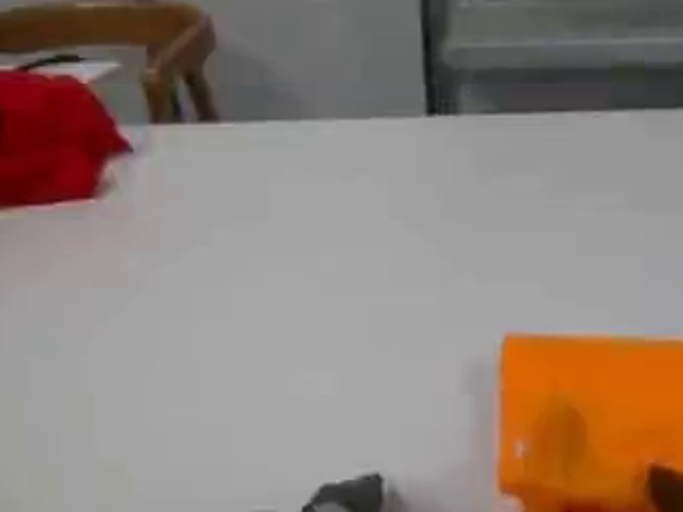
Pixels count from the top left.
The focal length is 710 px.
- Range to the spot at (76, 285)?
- 39.1cm
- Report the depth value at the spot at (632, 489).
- 21.0cm
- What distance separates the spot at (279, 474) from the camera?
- 24.5cm
